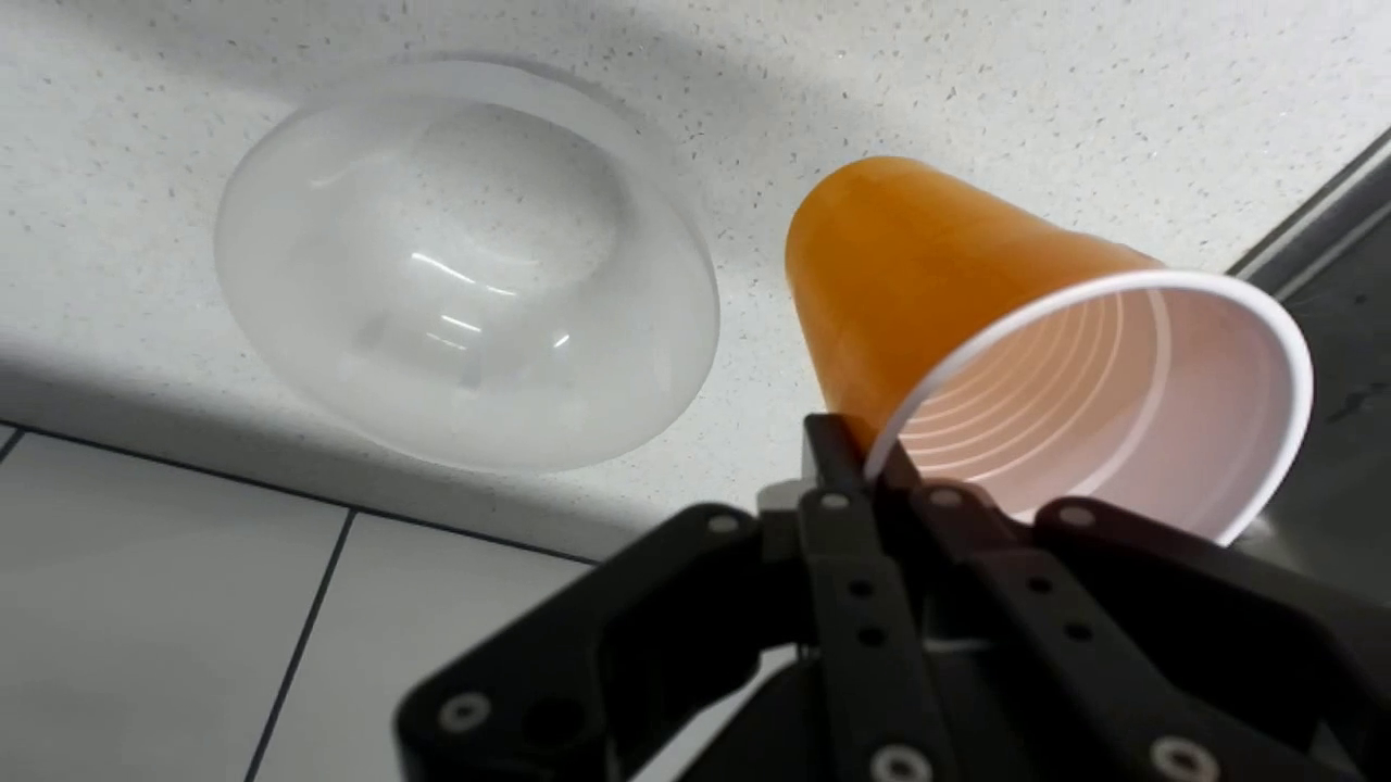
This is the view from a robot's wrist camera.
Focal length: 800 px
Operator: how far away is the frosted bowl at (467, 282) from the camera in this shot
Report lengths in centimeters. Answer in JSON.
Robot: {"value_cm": 41.3}
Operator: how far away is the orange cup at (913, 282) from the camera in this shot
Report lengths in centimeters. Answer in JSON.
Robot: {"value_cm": 16.5}
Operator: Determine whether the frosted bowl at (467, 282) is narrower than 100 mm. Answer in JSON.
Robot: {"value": false}
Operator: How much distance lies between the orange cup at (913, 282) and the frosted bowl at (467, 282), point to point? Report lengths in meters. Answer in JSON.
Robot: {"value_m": 0.300}
